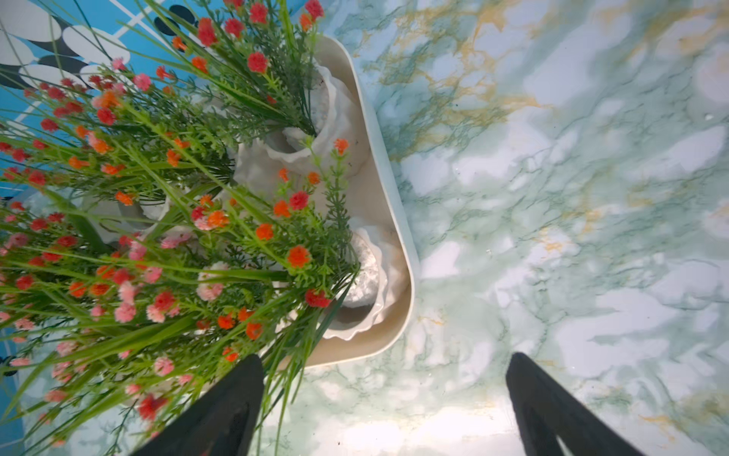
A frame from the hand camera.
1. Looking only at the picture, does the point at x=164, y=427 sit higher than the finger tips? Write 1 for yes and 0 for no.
0
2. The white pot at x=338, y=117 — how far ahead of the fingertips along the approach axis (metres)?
0.161 m
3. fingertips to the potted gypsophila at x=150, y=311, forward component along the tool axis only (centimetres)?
3.4 cm
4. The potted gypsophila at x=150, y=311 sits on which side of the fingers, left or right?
left
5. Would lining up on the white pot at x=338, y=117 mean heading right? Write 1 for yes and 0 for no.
0
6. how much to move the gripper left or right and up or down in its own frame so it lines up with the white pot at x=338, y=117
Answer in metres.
left: 0.035 m / up: 0.067 m
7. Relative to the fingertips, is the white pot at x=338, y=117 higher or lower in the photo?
higher
